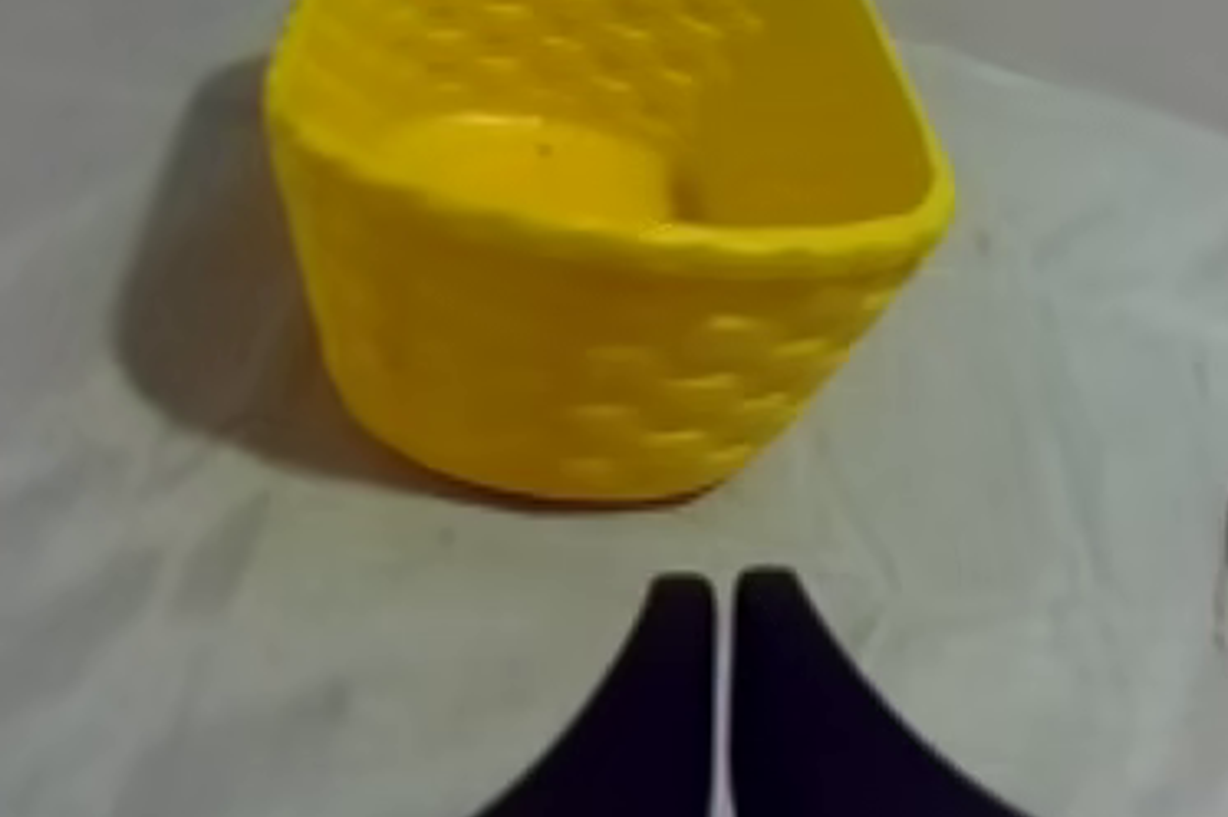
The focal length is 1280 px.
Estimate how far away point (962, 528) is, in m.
0.415
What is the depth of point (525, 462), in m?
0.359
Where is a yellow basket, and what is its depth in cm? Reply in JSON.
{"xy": [534, 291], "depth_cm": 30.6}
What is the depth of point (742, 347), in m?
0.334
